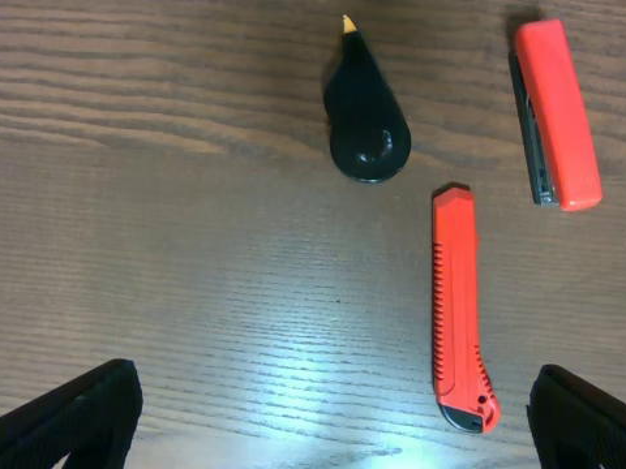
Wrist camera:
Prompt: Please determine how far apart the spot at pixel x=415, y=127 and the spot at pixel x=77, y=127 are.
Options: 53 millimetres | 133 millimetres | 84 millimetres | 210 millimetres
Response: 210 millimetres

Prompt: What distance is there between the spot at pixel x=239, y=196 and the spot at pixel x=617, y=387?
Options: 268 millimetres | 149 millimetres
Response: 268 millimetres

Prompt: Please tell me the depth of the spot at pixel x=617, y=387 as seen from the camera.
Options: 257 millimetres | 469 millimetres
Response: 257 millimetres

